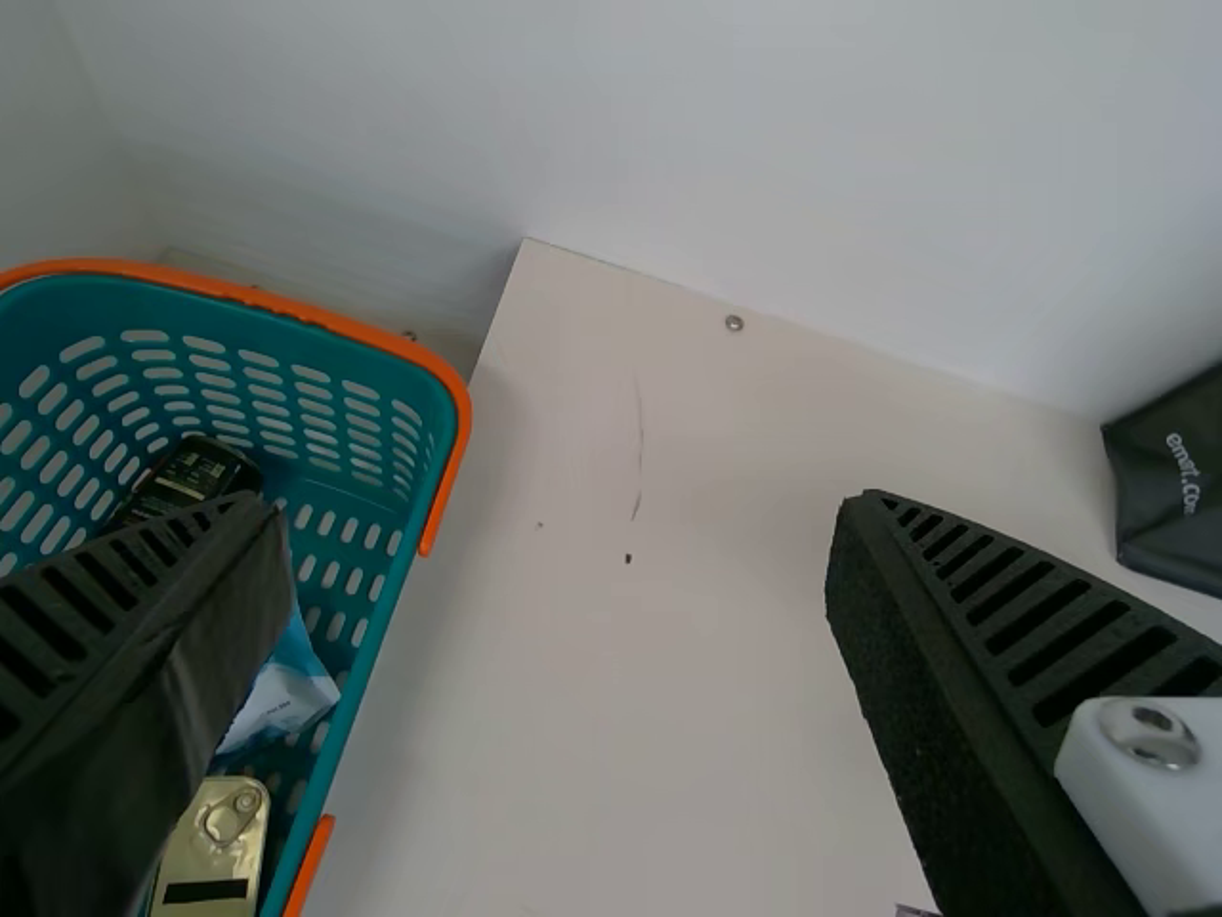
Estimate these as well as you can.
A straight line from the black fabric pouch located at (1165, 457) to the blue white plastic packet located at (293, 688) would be 63 cm long.
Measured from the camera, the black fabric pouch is 54 cm away.
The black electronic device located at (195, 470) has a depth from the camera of 51 cm.
